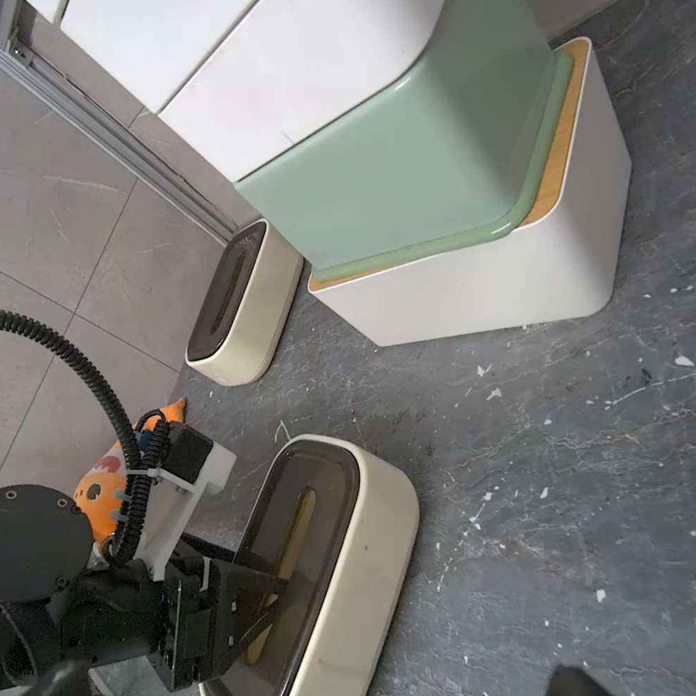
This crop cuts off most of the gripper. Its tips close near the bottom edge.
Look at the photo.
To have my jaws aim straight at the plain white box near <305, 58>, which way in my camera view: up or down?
Move up in the image.
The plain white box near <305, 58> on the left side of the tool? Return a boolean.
true
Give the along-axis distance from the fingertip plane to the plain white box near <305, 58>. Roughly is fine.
20cm more.
